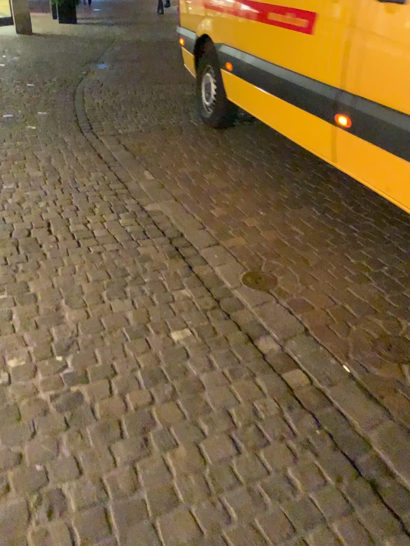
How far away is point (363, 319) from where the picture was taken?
2.25 meters

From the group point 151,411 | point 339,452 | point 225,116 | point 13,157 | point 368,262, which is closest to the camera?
point 339,452

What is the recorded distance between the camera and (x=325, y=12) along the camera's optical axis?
281 centimetres

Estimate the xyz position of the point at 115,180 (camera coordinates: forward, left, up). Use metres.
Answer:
(3.68, 0.65, 0.67)

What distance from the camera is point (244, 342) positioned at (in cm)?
211

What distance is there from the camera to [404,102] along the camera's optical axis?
2.31 metres

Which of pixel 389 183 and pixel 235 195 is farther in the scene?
pixel 235 195

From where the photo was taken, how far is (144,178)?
3747mm

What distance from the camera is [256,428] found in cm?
170

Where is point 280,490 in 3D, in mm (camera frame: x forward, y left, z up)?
(1491, -220, -635)

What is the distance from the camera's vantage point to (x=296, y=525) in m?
1.39

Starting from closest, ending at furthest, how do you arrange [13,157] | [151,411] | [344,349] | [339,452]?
[339,452] → [151,411] → [344,349] → [13,157]

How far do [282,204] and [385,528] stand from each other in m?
2.27

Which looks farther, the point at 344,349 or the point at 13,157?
the point at 13,157

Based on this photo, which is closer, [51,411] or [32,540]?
[32,540]

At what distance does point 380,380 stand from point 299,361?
31cm

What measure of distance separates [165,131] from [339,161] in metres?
2.30

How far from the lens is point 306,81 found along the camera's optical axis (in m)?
3.10

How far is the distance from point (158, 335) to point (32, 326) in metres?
0.53

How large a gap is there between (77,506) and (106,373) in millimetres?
547

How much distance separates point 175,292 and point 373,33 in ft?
5.24

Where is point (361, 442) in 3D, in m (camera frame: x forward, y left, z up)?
(1.67, -0.51, -0.56)

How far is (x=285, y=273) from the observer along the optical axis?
8.44 ft
